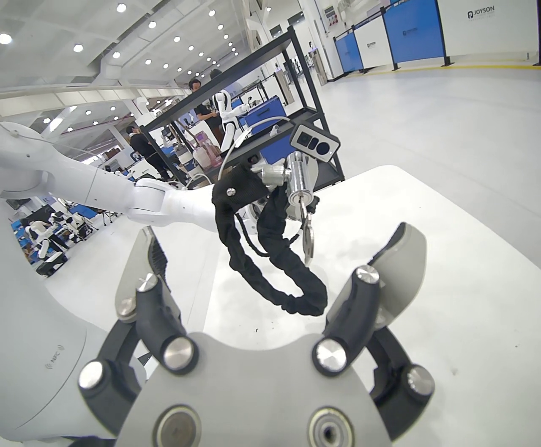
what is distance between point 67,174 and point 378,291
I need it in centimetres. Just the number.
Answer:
53
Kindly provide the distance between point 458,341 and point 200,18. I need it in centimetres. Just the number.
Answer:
754
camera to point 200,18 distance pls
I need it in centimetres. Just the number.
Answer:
515
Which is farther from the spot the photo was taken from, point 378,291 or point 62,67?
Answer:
point 62,67
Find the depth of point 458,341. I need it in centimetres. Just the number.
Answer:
23
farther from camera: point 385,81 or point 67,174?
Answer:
point 385,81
